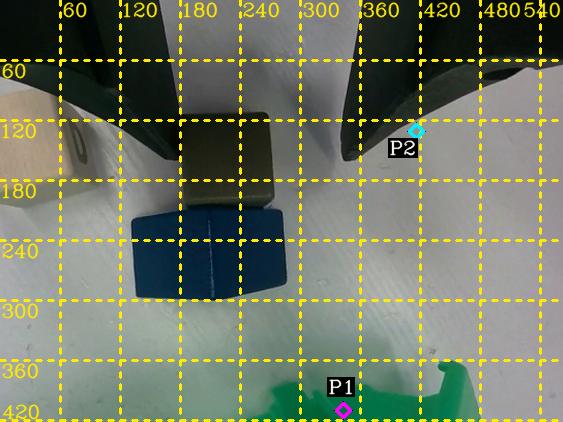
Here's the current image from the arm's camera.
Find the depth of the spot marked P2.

17.4 centimetres

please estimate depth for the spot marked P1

13.6 centimetres

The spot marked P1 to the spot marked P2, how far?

11.2 centimetres

